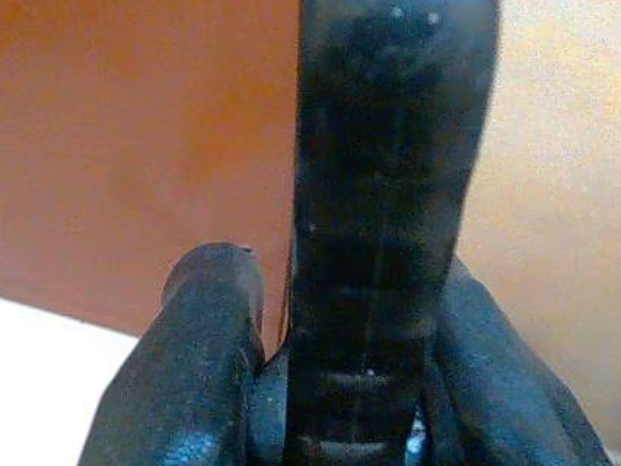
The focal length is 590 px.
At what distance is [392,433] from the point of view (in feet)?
0.217

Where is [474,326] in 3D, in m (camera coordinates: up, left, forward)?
(-0.011, -0.020, 0.073)

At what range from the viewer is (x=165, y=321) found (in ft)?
0.236

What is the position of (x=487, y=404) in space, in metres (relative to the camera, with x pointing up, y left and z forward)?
(-0.018, -0.019, 0.065)

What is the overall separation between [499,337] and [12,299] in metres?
1.196

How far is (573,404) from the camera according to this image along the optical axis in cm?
7.0

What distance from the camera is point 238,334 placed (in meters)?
0.070

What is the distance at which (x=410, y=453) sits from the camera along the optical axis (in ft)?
0.228

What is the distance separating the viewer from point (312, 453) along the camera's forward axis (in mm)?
68

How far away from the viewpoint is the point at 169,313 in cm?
7.3

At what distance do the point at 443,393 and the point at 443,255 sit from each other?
0.063 feet

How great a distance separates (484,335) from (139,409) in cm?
4.1

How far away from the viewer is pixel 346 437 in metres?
0.066

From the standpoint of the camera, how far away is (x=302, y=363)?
6.3 centimetres

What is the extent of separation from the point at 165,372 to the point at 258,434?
14mm

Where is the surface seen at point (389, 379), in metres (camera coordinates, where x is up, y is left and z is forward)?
(-0.015, -0.008, 0.062)

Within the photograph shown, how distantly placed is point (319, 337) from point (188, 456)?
0.017 metres
